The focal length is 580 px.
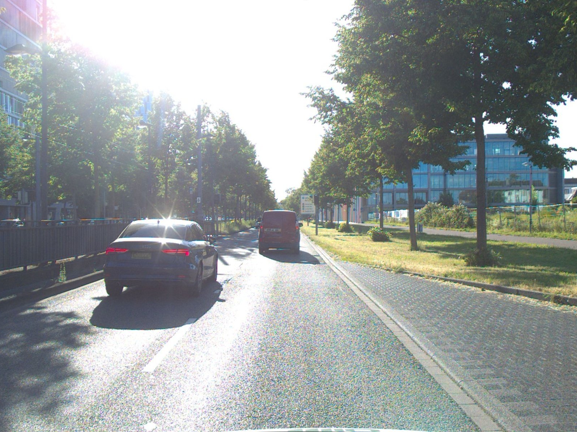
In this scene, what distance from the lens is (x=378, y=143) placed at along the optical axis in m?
30.2

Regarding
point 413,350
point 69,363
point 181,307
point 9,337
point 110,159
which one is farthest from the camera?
point 110,159

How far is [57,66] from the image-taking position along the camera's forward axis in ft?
54.3

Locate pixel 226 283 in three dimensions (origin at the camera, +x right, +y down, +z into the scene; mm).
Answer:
(-1461, 1530, 13829)

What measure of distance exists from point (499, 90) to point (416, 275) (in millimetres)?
5628

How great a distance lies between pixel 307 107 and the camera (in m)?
28.7

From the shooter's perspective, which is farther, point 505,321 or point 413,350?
point 505,321

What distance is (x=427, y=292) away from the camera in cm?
1156

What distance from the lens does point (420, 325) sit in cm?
815

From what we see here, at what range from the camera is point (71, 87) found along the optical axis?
18338 millimetres

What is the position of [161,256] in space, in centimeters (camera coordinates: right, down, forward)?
(-214, 65, 981)

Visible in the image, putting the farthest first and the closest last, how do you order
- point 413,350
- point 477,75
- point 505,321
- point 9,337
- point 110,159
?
point 110,159
point 477,75
point 505,321
point 9,337
point 413,350

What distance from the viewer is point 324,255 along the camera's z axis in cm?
2509

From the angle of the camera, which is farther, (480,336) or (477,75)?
(477,75)

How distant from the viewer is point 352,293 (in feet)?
40.0

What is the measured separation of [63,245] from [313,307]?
662 centimetres

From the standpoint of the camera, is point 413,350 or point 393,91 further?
point 393,91

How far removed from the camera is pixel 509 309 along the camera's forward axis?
912 cm

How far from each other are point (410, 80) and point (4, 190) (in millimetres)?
61907

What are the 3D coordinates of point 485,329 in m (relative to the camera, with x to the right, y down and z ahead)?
(2.60, 1.43, 7.64)

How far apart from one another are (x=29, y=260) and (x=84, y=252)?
319 centimetres

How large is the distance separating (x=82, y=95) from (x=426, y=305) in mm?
11838

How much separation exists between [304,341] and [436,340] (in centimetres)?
164
